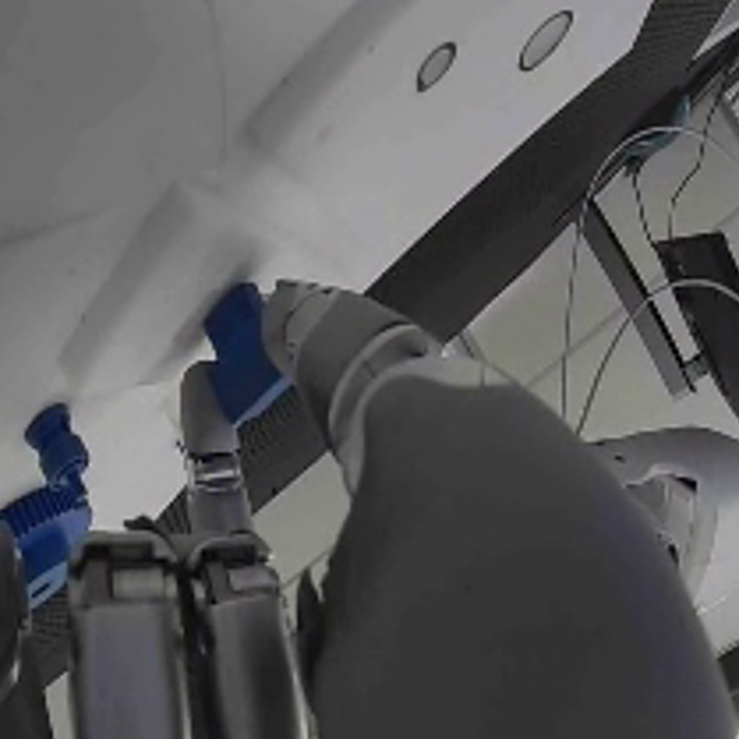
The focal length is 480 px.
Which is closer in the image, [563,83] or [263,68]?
[263,68]

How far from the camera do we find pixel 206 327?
148 millimetres

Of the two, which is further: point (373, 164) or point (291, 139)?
point (373, 164)

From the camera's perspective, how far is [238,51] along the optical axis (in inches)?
3.22

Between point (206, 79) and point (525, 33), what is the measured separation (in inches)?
3.99

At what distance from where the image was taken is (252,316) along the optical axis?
0.470ft

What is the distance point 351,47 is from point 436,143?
0.073 meters

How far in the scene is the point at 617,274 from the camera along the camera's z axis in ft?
2.756

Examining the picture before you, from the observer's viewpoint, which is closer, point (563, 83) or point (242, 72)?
point (242, 72)

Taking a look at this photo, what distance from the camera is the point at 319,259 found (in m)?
0.178

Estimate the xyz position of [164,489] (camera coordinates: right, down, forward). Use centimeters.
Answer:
(-12.5, 5.6, 26.9)

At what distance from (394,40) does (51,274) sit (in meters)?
0.083

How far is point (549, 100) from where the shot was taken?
0.664 feet

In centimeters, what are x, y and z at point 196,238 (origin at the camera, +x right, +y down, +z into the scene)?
(-4.3, -2.7, 11.4)

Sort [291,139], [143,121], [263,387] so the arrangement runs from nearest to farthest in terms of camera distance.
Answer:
1. [143,121]
2. [291,139]
3. [263,387]

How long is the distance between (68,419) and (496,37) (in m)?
0.152

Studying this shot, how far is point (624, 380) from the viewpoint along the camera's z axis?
1331 mm

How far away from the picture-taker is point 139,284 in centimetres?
11.0

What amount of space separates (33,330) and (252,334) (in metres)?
0.065

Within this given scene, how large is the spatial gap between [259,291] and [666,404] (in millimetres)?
1458

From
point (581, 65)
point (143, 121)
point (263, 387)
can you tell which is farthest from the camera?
point (581, 65)

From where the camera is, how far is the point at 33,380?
102 mm

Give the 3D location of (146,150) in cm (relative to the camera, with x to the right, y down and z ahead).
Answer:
(-4.1, -3.5, 8.3)
